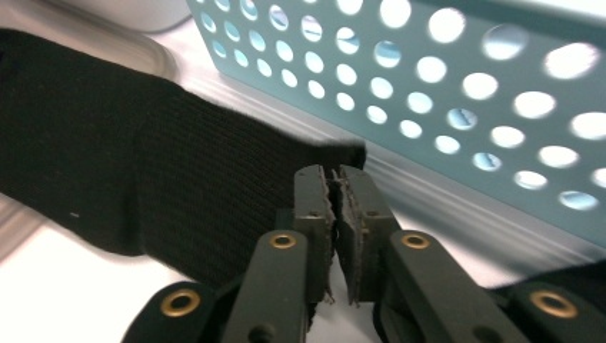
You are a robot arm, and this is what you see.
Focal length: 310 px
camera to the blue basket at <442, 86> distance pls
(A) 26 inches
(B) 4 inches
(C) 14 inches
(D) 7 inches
(B)
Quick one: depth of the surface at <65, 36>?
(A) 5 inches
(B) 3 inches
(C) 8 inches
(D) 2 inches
(C)
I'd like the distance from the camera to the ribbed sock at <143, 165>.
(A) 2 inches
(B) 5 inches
(B)
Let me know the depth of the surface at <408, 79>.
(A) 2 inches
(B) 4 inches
(B)
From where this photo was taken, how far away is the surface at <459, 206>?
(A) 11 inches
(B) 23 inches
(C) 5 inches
(C)
